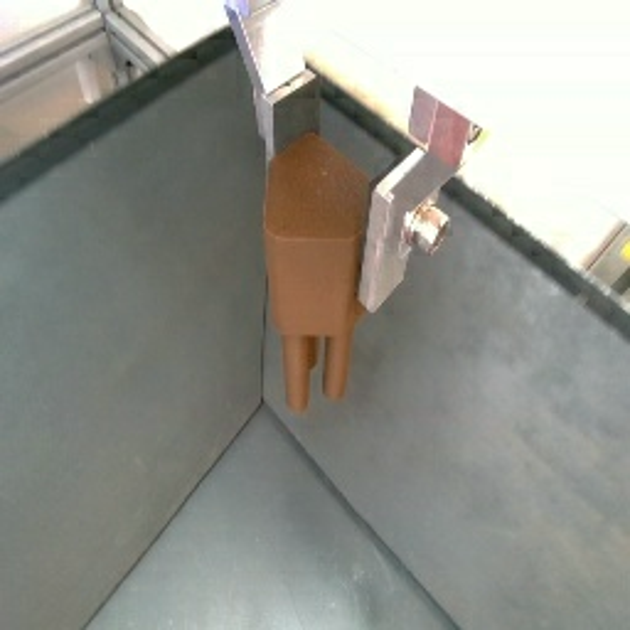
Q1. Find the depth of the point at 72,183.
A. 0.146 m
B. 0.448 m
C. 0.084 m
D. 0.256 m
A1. D. 0.256 m

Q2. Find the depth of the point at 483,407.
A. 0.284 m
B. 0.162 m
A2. A. 0.284 m

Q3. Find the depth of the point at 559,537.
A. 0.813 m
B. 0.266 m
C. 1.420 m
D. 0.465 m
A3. B. 0.266 m

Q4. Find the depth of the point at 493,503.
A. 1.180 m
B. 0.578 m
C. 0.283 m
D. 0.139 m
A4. C. 0.283 m

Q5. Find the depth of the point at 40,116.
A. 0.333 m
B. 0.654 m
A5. B. 0.654 m

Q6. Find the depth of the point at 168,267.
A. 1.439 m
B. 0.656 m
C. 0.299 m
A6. C. 0.299 m

